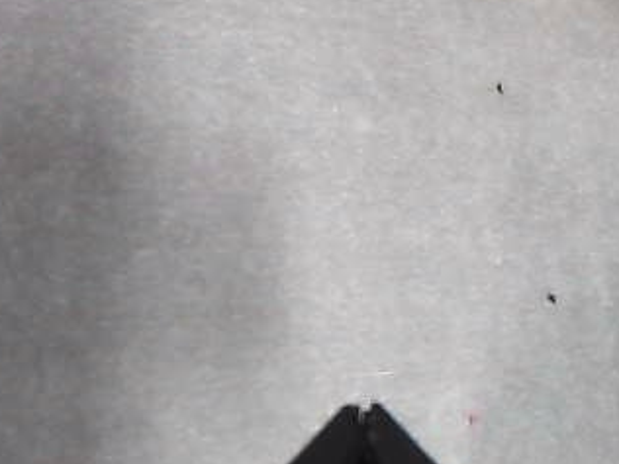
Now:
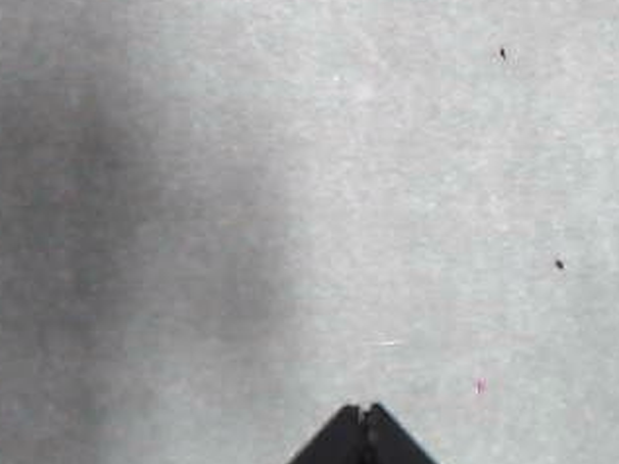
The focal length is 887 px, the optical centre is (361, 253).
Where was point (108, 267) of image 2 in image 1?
[105, 293]
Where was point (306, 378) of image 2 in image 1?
[298, 408]
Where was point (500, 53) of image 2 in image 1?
[497, 88]
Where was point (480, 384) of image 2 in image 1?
[471, 417]
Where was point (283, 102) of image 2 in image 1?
[282, 133]
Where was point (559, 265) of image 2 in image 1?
[551, 299]
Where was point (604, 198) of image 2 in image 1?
[596, 234]
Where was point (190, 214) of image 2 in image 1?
[188, 242]
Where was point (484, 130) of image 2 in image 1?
[480, 163]
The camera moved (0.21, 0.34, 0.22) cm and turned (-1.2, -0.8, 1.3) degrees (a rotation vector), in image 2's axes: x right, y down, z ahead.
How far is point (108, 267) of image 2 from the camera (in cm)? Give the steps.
In image 1: (105, 293)
Lens distortion: small
With the camera's turn undone = (105, 293) rotated by (1.2, 0.8, -1.3) degrees = (119, 280)
Shift in y = 280 - 267 = 13 px
Pixels from centre = 280 - 253 = 27 px
Depth = (focal length * move down - pixels from centre * move ahead) / shift = (887 * 0.34 - 27 * 0.22) / 13 = (301.58 - 5.94) / 13 = 295.64 / 13 = 22.7 cm
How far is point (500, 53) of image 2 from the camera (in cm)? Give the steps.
In image 1: (497, 88)
Lens distortion: small
With the camera's turn undone = (497, 88) rotated by (1.2, 0.8, -1.3) degrees = (506, 65)
Shift in y = 65 - 53 = 12 px
Pixels from centre = 65 - 253 = -188 px
Depth = (focal length * move down - pixels from centre * move ahead) / shift = (887 * 0.34 - (-188) * 0.22) / 12 = (301.58 - (-41.36)) / 12 = 342.94 / 12 = 28.6 cm
